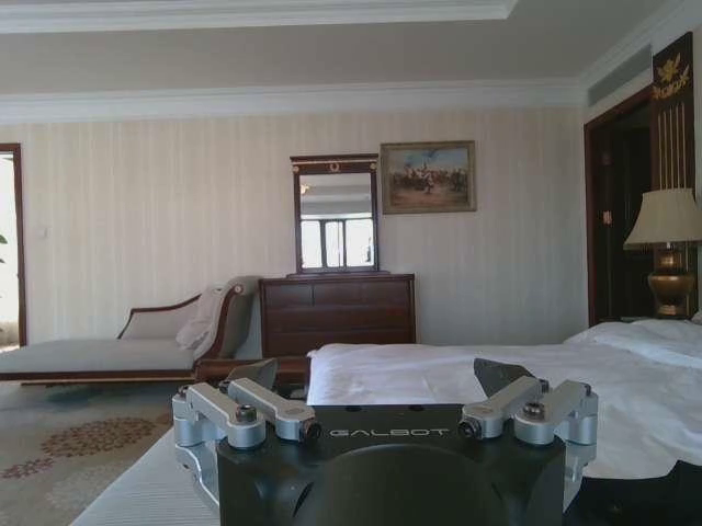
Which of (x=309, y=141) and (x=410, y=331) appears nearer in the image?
(x=410, y=331)

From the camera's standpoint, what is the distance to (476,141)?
12.075ft

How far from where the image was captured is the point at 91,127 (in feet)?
11.989

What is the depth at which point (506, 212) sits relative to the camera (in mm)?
3685

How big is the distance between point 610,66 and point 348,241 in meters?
2.405

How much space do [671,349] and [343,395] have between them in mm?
1072

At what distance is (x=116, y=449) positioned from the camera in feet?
7.454

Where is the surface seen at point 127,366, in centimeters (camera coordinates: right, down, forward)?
(-156.0, 67.9, 296.0)

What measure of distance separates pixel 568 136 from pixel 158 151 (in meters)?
3.516

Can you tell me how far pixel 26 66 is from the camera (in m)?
3.097

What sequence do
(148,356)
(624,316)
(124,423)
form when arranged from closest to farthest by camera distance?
(124,423) → (148,356) → (624,316)

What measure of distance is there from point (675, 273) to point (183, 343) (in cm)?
312.9

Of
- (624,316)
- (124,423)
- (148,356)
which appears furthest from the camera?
(624,316)

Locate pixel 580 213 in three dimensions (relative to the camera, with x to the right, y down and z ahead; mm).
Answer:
(1952, -476, 3688)

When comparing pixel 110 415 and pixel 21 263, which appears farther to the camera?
pixel 21 263

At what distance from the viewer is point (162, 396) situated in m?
3.181

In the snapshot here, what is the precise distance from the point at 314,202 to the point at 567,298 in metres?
2.316

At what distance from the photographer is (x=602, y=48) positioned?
3.144 meters

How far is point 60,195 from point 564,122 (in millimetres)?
4360

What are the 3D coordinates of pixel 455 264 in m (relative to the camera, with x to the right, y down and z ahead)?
(0.872, -0.033, 3.684)

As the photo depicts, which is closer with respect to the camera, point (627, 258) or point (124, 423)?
point (124, 423)

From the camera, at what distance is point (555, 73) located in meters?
3.555

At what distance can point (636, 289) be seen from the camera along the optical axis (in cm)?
346.5
